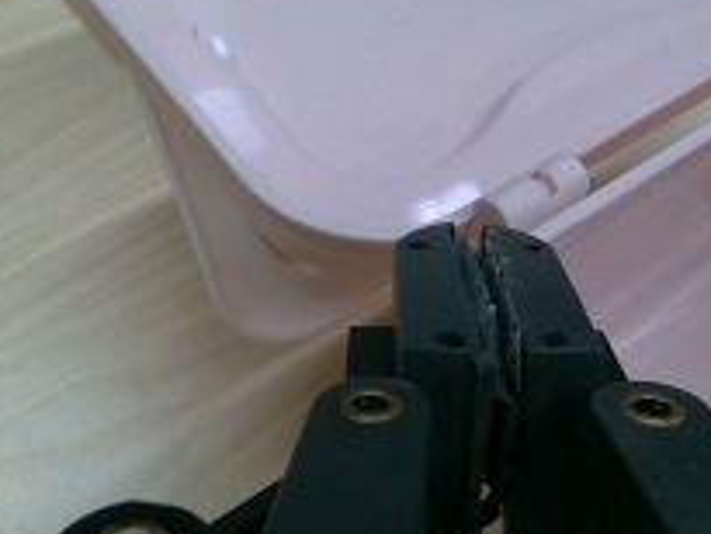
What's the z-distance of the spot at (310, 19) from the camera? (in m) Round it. 0.20 m.
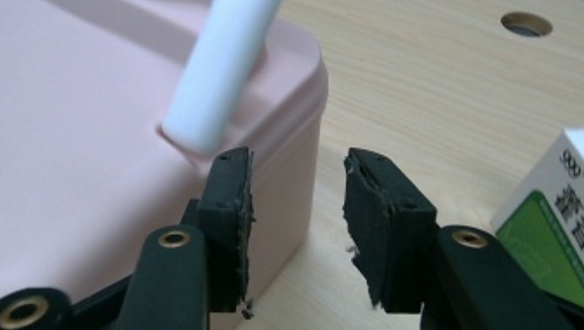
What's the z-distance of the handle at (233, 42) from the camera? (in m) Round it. 0.11 m.
